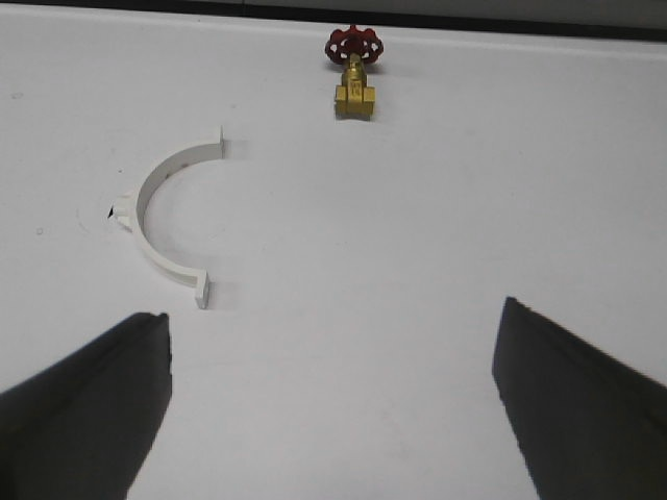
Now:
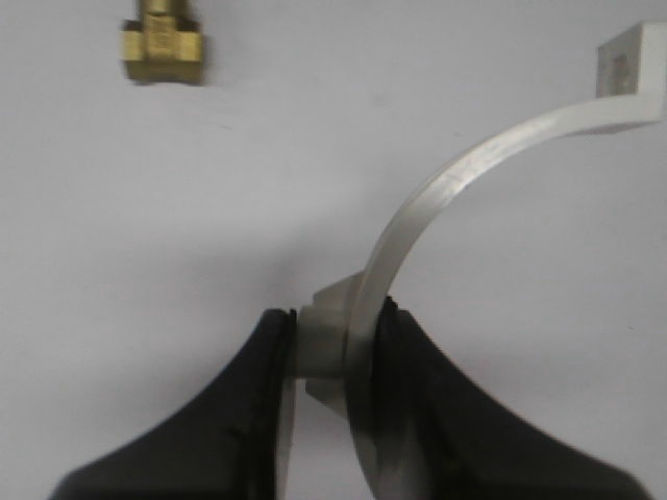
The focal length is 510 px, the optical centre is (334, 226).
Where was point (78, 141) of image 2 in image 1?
[306, 143]
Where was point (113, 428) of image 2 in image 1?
[321, 284]
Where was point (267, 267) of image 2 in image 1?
[410, 209]
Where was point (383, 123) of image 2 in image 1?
[476, 142]
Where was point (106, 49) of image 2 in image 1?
[321, 104]
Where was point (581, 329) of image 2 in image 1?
[625, 260]
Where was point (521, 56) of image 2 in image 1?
[559, 112]
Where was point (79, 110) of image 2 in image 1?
[307, 130]
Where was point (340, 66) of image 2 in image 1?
[448, 114]
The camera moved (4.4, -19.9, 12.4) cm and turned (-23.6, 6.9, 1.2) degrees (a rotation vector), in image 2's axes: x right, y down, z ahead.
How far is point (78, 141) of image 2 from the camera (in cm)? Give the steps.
Match in image 1: (306, 143)
Lens distortion: small
Without the rotation = (306, 143) rotated by (23.6, -6.9, -1.2) degrees = (228, -106)
Parallax in y = -106 - 141 = -247 px
Pixels from centre = -106 - 226 = -332 px
Depth = (focal length * move down - pixels from centre * move ahead) / parallax = (510 * (-19.9) - (-332) * 12.4) / (-247) = (-10149 - (-4116.8)) / (-247) = -6032.2 / (-247) = 24.4 cm
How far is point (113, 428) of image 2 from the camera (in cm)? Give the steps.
Match in image 1: (321, 284)
Lens distortion: small
Without the rotation = (321, 284) rotated by (23.6, -6.9, -1.2) degrees = (255, 69)
Parallax in y = 69 - 428 = -359 px
Pixels from centre = 69 - 226 = -157 px
Depth = (focal length * move down - pixels from centre * move ahead) / parallax = (510 * (-19.9) - (-157) * 12.4) / (-359) = (-10149 - (-1946.8)) / (-359) = -8202.2 / (-359) = 22.8 cm
